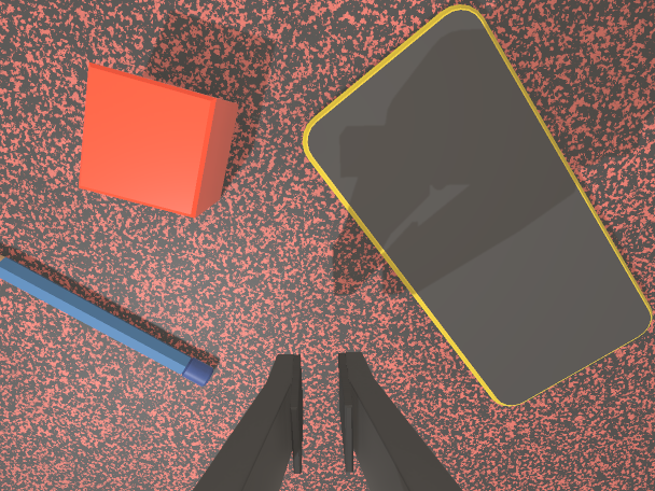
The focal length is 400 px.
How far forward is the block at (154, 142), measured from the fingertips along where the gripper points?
0.3 in or so.
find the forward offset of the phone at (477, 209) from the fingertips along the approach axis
About 1.4 in, forward only.
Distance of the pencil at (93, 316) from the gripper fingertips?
About 4.1 in straight-line.
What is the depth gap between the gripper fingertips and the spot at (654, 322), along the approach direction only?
The spot at (654, 322): 1.7 in.
